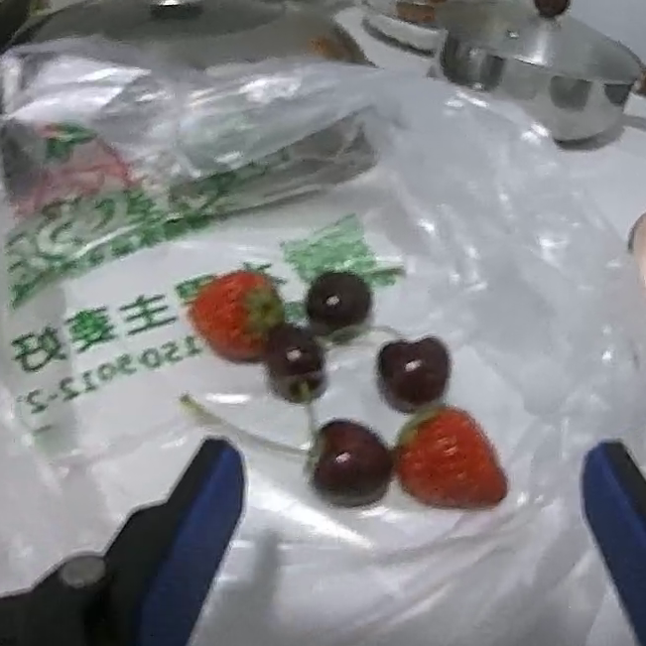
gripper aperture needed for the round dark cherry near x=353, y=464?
Roughly 26 millimeters
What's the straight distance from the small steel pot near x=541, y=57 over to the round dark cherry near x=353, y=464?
Roughly 334 millimeters
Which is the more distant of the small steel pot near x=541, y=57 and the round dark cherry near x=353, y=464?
The small steel pot
